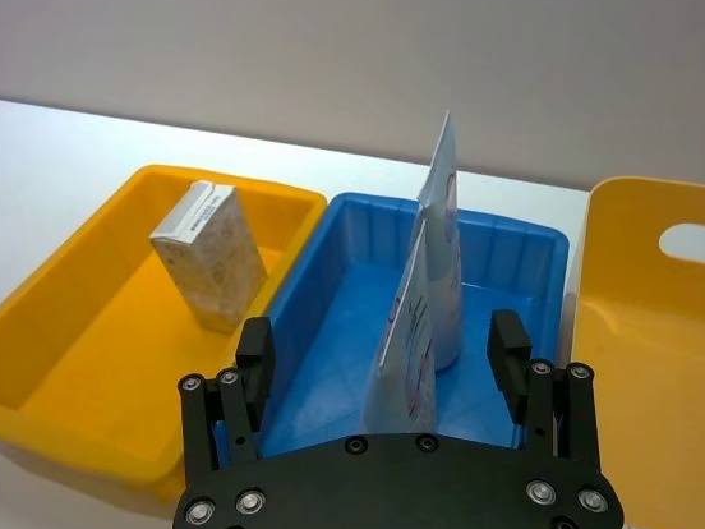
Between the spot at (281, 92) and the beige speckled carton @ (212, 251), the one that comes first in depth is the beige speckled carton @ (212, 251).
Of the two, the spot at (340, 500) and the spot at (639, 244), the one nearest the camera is the spot at (340, 500).
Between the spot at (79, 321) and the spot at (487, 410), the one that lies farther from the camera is the spot at (79, 321).
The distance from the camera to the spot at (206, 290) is 36 cm.
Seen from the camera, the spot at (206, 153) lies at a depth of 59 cm.
